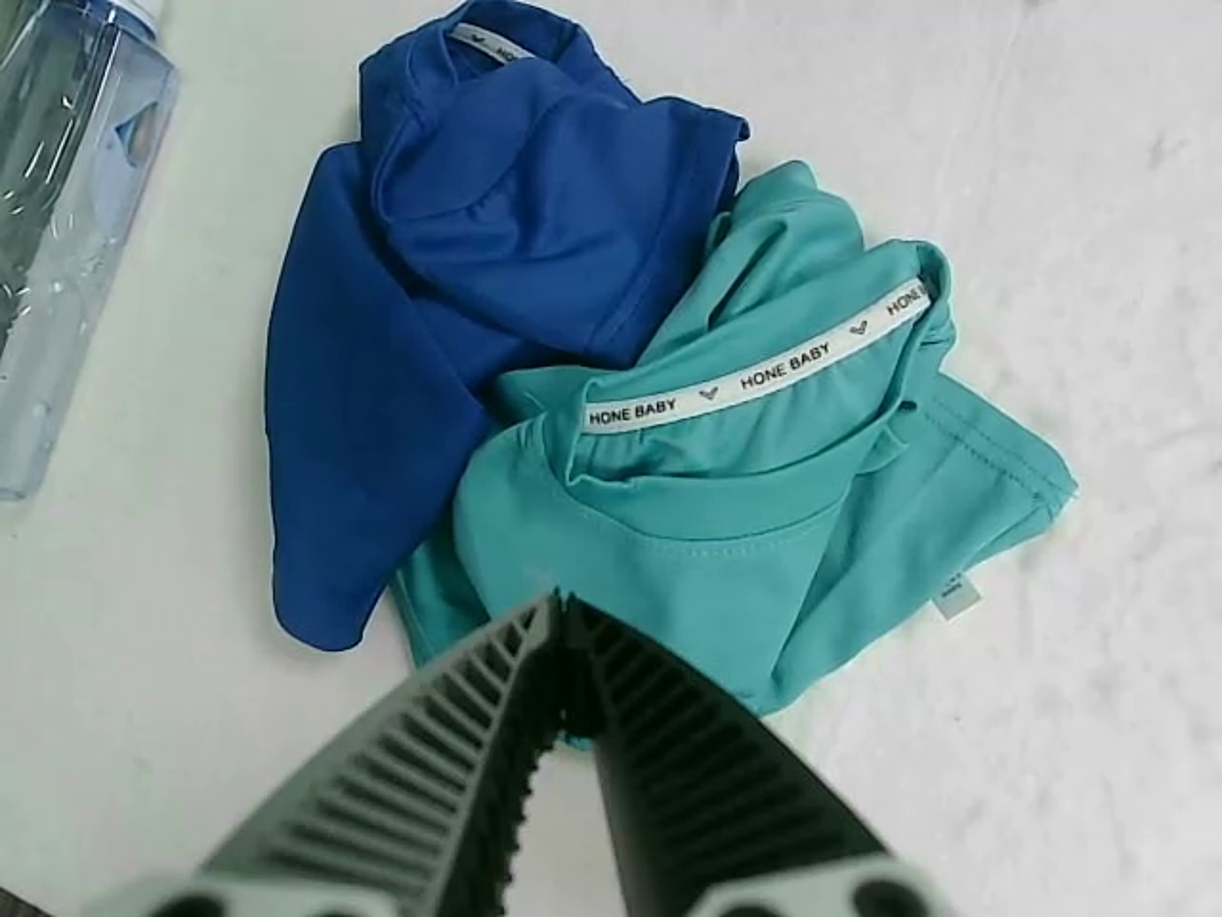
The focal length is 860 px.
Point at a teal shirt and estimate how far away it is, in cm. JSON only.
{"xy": [760, 495], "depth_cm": 25.8}
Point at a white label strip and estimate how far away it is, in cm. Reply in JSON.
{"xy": [646, 411], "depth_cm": 26.1}
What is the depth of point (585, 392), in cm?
26.0
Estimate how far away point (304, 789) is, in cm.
8.8
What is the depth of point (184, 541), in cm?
36.5
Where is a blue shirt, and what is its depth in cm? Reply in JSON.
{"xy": [516, 214], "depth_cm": 30.7}
